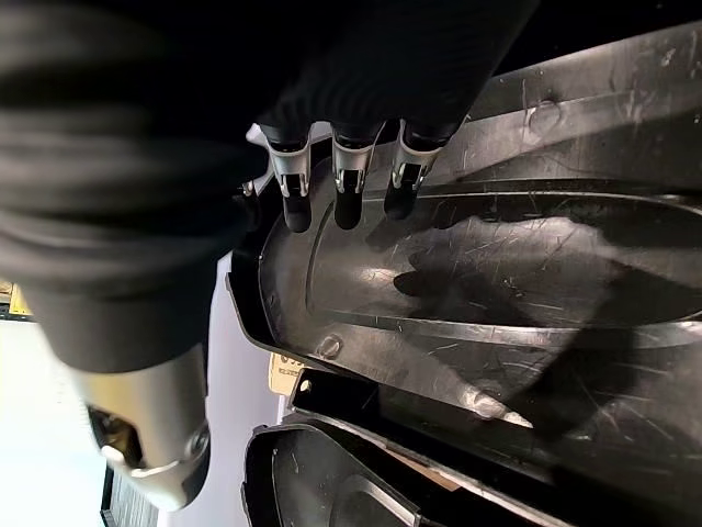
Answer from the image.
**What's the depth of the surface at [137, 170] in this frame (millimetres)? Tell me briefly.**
From the viewpoint of this photo, the surface at [137, 170] is 45 millimeters away.

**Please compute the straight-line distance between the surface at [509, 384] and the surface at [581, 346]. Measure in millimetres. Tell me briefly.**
The surface at [581, 346] lies at a distance from the surface at [509, 384] of about 28 millimeters.

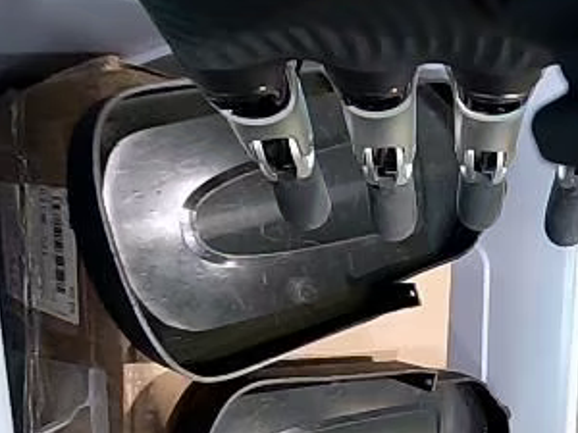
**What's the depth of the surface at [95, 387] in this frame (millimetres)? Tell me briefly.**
From the viewpoint of this photo, the surface at [95, 387] is 305 millimeters away.

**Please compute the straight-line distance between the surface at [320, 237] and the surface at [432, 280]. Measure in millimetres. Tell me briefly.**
The surface at [432, 280] lies at a distance from the surface at [320, 237] of about 96 millimeters.

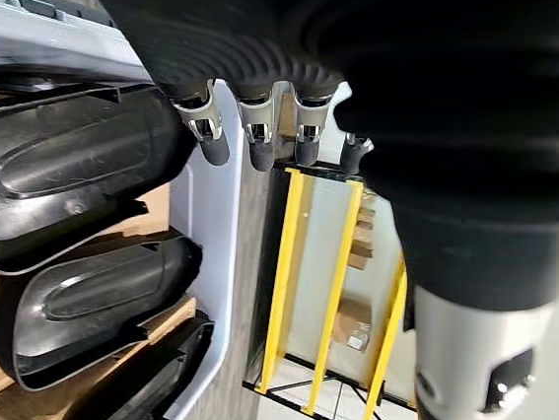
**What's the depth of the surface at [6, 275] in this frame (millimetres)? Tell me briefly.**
From the viewpoint of this photo, the surface at [6, 275] is 260 millimeters away.

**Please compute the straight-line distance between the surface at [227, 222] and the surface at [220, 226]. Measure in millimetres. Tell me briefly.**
The surface at [220, 226] lies at a distance from the surface at [227, 222] of about 13 millimeters.

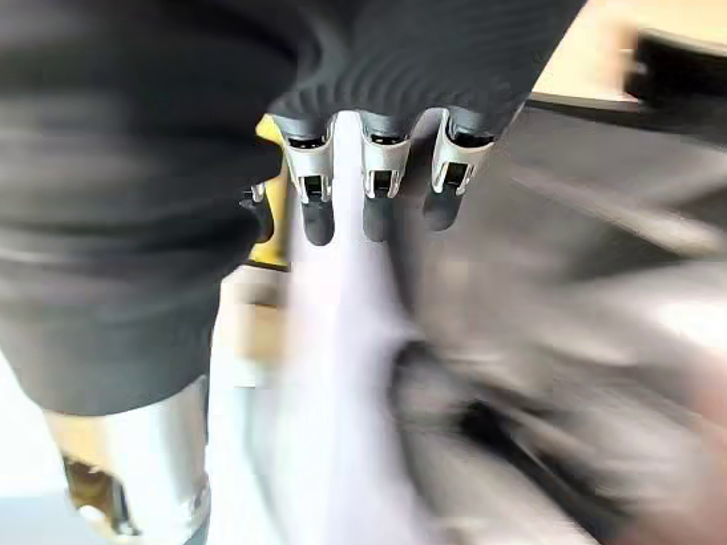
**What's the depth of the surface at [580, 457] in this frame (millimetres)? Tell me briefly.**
From the viewpoint of this photo, the surface at [580, 457] is 168 millimeters away.

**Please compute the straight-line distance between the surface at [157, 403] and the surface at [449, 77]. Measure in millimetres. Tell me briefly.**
The surface at [449, 77] lies at a distance from the surface at [157, 403] of about 76 millimeters.

